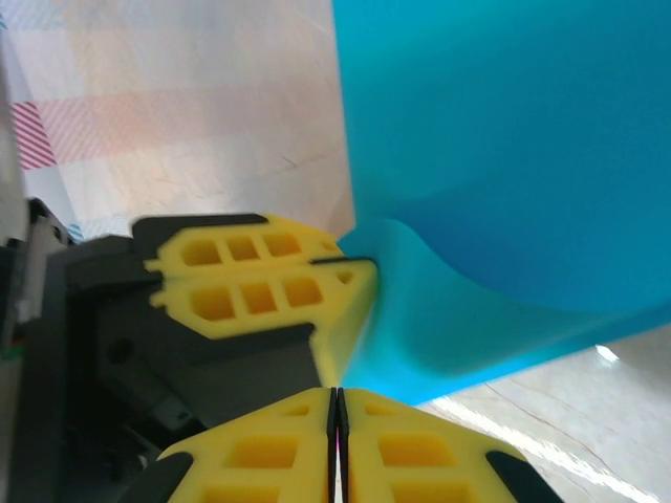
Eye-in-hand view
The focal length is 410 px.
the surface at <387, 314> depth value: 13 centimetres.
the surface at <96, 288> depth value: 10 centimetres.
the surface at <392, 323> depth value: 13 centimetres.
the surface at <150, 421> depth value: 10 centimetres.
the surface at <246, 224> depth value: 12 centimetres.
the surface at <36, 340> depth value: 9 centimetres.
